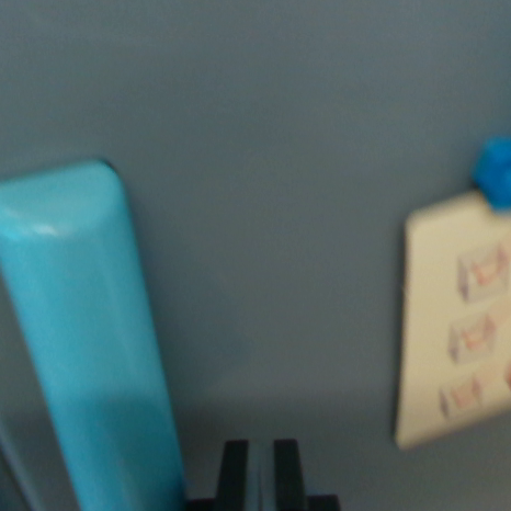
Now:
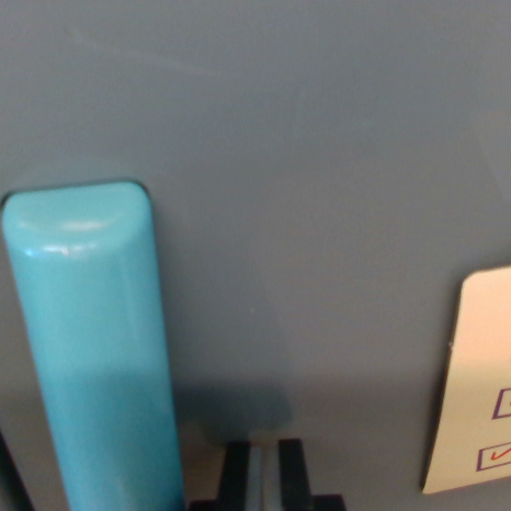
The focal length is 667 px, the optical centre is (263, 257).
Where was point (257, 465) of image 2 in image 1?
on the gripper
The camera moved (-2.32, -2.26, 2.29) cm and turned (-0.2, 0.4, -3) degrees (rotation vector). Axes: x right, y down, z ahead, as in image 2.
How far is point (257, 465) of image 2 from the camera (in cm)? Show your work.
In image 1: it moves with the camera, so can't triangulate
Depth by eye ≈ 13.7 cm
